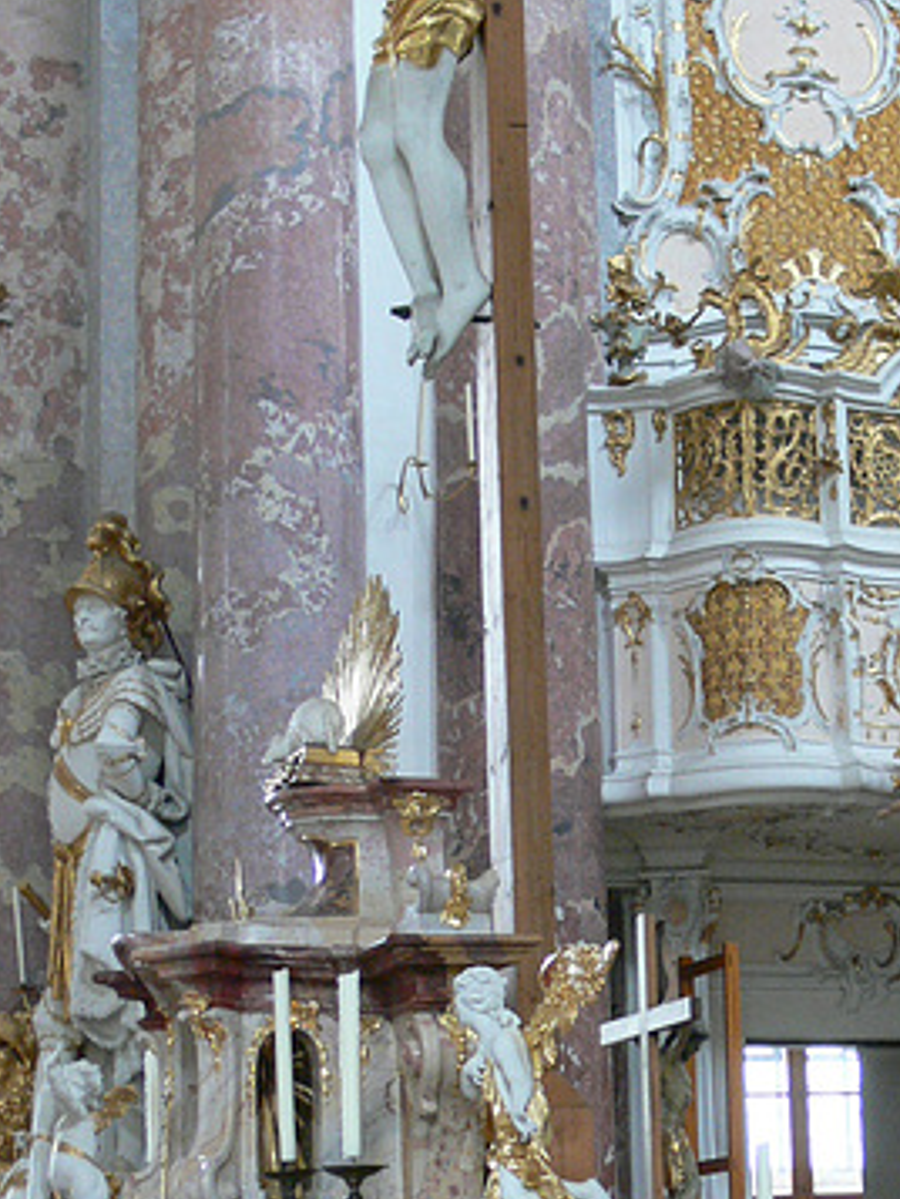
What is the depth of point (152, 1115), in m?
6.705
